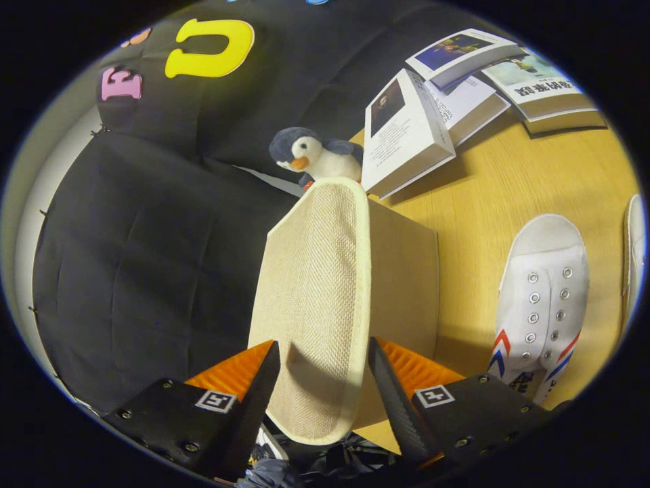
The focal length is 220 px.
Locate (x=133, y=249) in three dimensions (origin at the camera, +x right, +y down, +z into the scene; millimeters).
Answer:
(-807, 16, 681)

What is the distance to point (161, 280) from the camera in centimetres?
72.6

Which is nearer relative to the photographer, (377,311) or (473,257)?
(377,311)

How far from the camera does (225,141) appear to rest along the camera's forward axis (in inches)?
31.46

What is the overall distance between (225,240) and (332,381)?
0.92 m

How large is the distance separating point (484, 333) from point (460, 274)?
0.278 feet

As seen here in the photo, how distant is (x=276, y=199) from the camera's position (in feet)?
3.47

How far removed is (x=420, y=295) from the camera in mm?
212

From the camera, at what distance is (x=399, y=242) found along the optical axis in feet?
0.68

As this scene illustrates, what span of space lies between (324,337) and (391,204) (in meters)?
0.31

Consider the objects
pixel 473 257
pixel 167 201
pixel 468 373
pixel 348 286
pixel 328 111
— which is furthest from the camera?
pixel 167 201

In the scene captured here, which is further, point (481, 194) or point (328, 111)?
point (328, 111)

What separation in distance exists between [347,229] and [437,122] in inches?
8.31

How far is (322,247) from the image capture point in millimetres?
160

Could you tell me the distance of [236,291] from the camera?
0.88m

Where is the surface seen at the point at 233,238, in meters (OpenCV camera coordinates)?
(-0.402, -0.032, 0.926)

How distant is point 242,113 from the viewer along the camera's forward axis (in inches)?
24.96

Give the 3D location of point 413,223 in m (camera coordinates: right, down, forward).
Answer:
(0.099, -0.027, 0.235)

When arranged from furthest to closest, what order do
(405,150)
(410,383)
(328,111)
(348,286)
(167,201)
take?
1. (167,201)
2. (328,111)
3. (405,150)
4. (348,286)
5. (410,383)

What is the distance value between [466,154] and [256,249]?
0.90 meters

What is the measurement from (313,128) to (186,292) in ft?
2.87

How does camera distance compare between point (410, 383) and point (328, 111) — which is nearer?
point (410, 383)

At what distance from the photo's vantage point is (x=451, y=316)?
21.5cm
